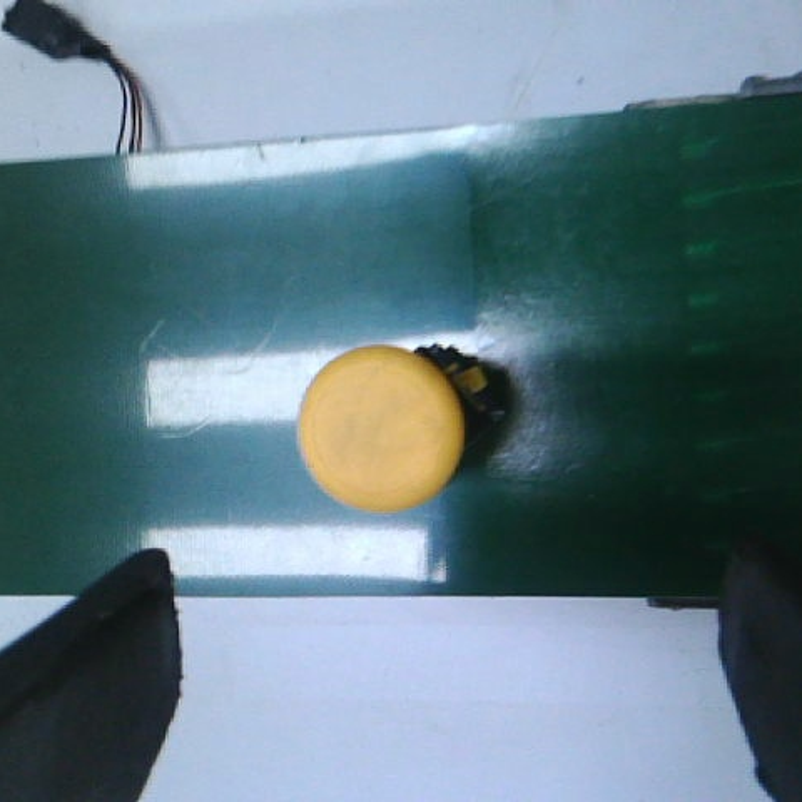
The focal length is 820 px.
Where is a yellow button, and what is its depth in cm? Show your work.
Location: (381, 425)
Opposite edges: (381, 346), (381, 512)
Span in the image = 512 − 346 = 166 px
Real span ≈ 3.7 cm
Depth = focal length × real span ÷ span in the image = 820 × 3.7 ÷ 166 = 18.3 cm
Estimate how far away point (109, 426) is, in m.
0.266
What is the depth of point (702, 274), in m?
0.238
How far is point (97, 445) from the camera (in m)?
0.267
